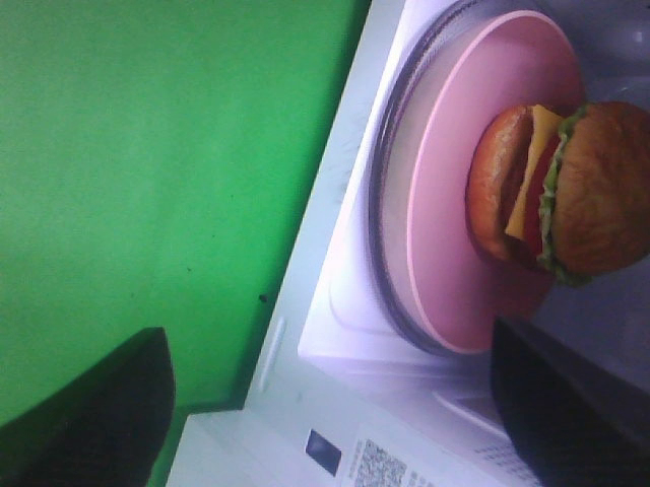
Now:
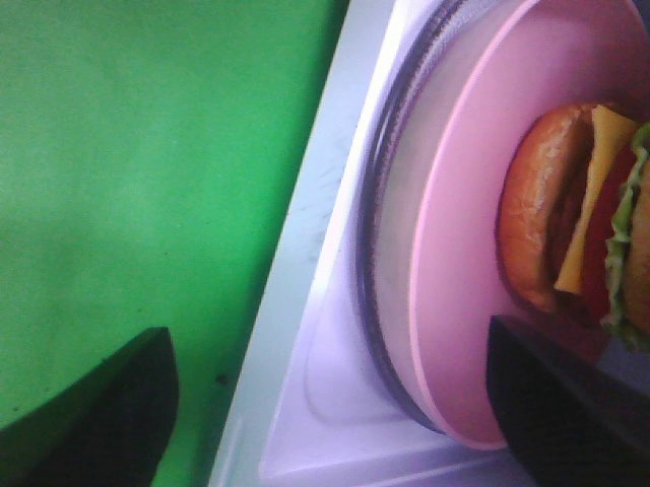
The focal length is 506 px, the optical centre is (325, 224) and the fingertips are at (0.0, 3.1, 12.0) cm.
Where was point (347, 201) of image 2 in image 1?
[362, 162]
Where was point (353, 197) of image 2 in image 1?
[367, 159]
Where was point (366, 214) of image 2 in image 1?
[376, 171]
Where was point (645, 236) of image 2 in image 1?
[565, 194]
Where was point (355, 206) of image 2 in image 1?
[368, 166]
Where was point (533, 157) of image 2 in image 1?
[492, 141]
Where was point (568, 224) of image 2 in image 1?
[515, 188]
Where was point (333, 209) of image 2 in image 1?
[353, 167]
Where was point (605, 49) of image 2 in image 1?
[545, 66]
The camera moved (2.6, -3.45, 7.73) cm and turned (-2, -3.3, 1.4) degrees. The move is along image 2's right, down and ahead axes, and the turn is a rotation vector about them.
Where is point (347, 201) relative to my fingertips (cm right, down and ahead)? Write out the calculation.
Same point in image 1: (362, 162)
Lens distortion: small
Without the rotation = (362, 162) rotated by (2, 3.3, -1.4) degrees = (390, 142)
Shift in y = 142 - 201 = -59 px
Pixels from centre = 142 - 224 = -82 px
Depth = (focal length · move down - pixels from centre · move ahead) / shift = (506 · (-3.45) - (-82) · 7.73) / (-59) = (-1745.7 - (-633.86)) / (-59) = -1111.84 / (-59) = 18.8 cm
Right of the camera = (x - centre x) · depth / focal length = (347 - 325) · 18.8 / 506 = 0.8 cm
Down from the camera = (y - centre y) · depth / focal length = (201 - 224) · 18.8 / 506 = -0.9 cm
From the fingertips = (right, down, depth) - fingertips = (0.8, -0.9, 18.8) - (0.0, 3.1, 12.0) = (0.8, -4.0, 6.8) cm
Is that point where the fingertips would close? no
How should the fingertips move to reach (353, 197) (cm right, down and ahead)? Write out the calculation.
Same point in image 1: (367, 159)
Lens distortion: small
Without the rotation = (367, 159) rotated by (2, 3.3, -1.4) degrees = (395, 139)
Shift in y = 139 - 197 = -58 px
Pixels from centre = 139 - 224 = -85 px
Depth = (focal length · move down - pixels from centre · move ahead) / shift = (506 · (-3.45) - (-85) · 7.73) / (-58) = (-1745.7 - (-657.05)) / (-58) = -1088.65 / (-58) = 18.8 cm
Right of the camera = (x - centre x) · depth / focal length = (353 - 325) · 18.8 / 506 = 1.0 cm
Down from the camera = (y - centre y) · depth / focal length = (197 - 224) · 18.8 / 506 = -1.0 cm
From the fingertips = (right, down, depth) - fingertips = (1.0, -1.0, 18.8) - (0.0, 3.1, 12.0) = (1.0, -4.1, 6.8) cm
Is that point where the fingertips would close? no
